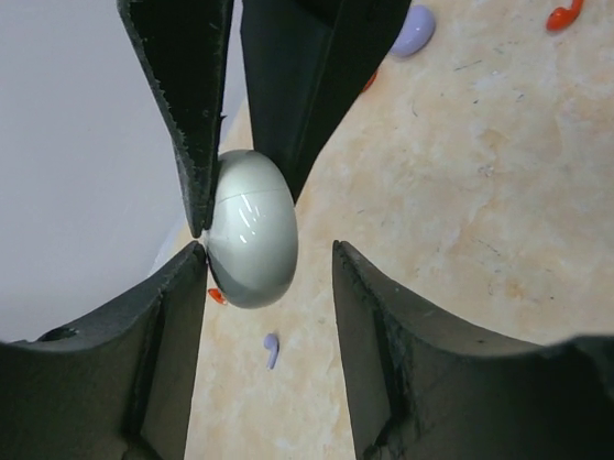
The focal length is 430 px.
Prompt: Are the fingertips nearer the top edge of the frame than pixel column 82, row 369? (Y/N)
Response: Y.

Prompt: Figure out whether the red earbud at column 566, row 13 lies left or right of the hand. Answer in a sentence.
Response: With the gripper as reference, the red earbud at column 566, row 13 sits to the right.

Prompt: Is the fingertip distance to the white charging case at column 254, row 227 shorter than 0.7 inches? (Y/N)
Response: N.

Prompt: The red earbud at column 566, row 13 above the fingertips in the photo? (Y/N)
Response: Y.

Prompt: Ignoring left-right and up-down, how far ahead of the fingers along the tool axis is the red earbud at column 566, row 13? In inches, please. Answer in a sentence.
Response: The red earbud at column 566, row 13 lies ahead of the gripper tips, along the gripper axis, by 8.2 inches.

